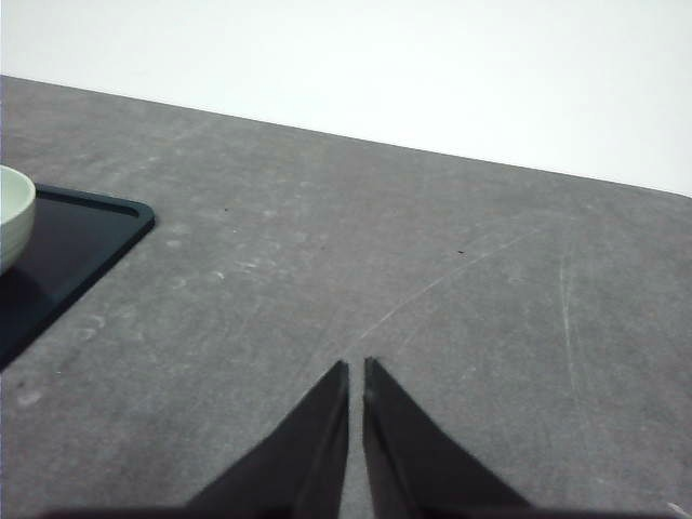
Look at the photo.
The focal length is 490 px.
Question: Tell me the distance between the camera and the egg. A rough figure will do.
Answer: No egg in this image

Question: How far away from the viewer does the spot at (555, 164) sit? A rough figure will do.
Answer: 71 cm

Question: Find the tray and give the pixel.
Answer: (76, 243)

